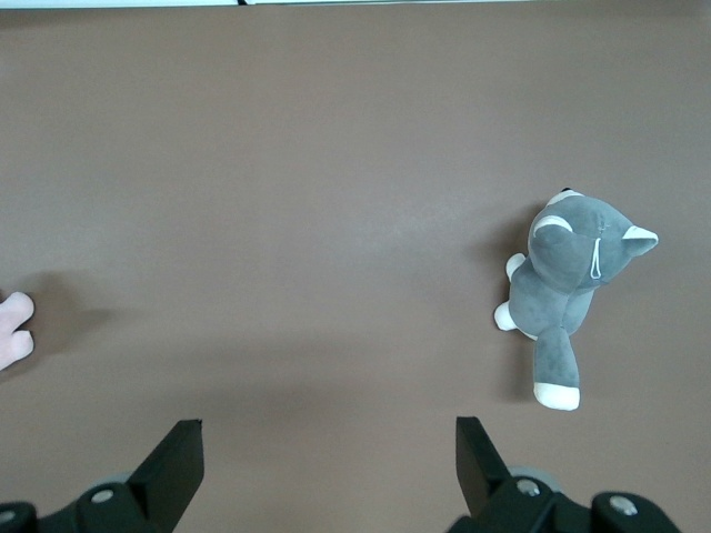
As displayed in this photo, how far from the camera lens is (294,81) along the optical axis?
628mm

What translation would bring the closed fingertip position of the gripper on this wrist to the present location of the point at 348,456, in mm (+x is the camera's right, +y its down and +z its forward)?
(-4, 215, 460)

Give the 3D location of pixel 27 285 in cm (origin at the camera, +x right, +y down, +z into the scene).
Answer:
(-48.2, 2.6, 62.0)

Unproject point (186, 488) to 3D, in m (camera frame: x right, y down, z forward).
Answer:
(-0.054, 0.069, 0.134)

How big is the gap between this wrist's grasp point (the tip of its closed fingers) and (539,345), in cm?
45.5

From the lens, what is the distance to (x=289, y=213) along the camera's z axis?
2.050ft

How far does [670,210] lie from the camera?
63.0cm

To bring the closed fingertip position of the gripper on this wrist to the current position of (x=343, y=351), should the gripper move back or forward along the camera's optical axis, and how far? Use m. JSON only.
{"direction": "forward", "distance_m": 0.461}

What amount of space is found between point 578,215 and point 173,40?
607 millimetres

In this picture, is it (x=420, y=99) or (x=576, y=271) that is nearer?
(x=576, y=271)

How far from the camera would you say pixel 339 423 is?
624 millimetres

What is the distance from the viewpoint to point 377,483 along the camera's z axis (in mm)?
624

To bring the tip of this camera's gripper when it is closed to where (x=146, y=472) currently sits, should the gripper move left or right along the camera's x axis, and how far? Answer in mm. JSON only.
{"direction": "left", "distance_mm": 47}

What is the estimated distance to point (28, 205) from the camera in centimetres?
62.1

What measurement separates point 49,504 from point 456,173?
76.1 centimetres

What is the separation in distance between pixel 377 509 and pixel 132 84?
0.72m

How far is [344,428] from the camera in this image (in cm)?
62.4

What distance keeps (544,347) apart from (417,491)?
28.5cm

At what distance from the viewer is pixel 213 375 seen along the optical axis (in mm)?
622

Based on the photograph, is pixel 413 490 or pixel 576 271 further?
pixel 413 490

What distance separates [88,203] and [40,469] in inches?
15.42

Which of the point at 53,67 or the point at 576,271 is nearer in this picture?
the point at 576,271

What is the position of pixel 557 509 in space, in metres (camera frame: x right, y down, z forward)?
(0.046, 0.056, 0.099)

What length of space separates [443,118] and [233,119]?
1.008 feet

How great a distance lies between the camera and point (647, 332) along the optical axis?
24.71 inches
